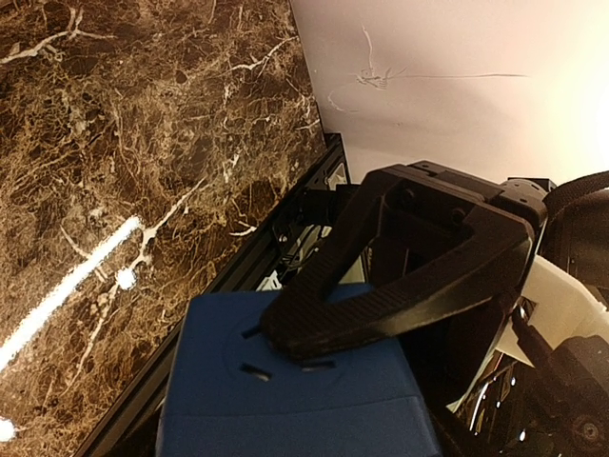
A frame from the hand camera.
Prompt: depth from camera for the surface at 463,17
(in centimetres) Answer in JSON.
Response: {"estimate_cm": 42.0}

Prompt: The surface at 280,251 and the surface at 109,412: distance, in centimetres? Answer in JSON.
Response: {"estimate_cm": 35.2}

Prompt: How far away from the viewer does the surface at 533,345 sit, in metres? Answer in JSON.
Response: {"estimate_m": 0.096}

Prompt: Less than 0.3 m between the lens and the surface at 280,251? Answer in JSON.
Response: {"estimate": false}

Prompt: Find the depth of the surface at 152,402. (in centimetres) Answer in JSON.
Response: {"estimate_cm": 7.9}

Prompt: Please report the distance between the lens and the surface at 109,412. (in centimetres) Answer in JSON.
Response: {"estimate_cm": 28.1}

